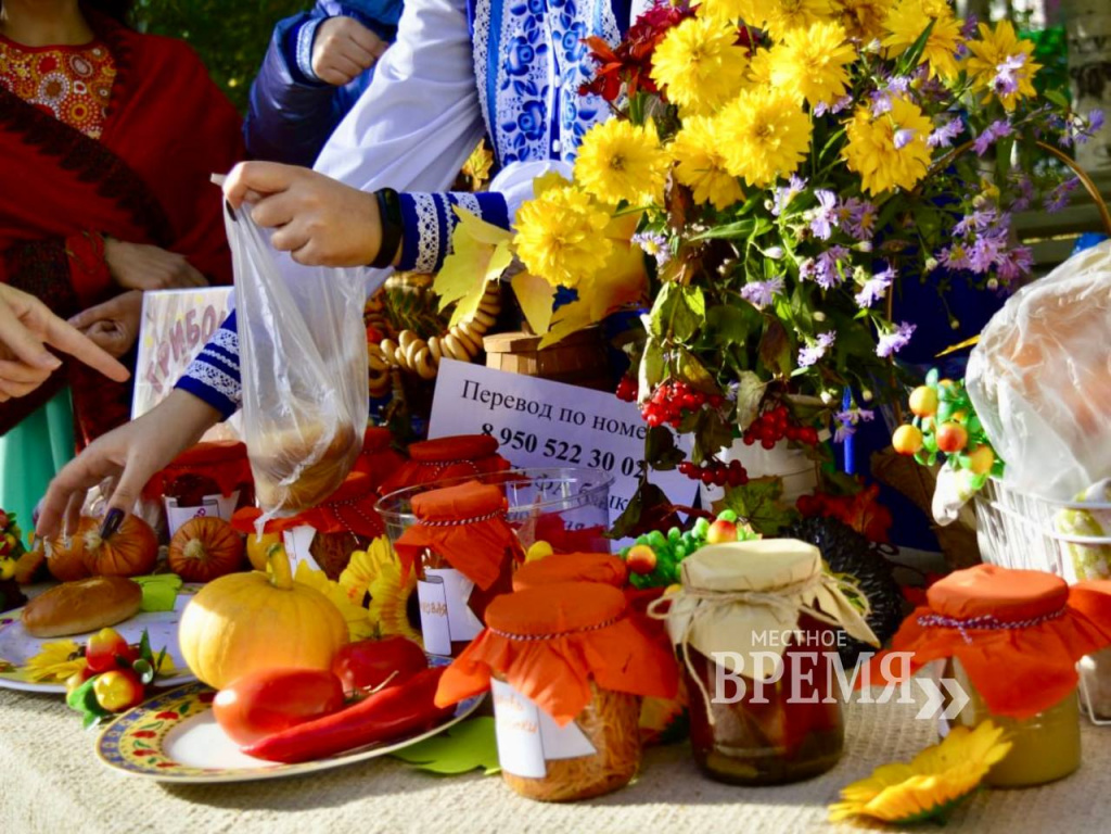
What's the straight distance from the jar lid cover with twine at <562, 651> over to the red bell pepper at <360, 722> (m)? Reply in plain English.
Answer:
Around 0.145 m.
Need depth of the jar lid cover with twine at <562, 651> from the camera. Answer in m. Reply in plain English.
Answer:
The depth is 0.952 m.
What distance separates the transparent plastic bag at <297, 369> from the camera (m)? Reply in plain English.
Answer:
Looks like 1.359 m.
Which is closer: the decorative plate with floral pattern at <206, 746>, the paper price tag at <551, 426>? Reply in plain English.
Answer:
The decorative plate with floral pattern is closer to the camera.
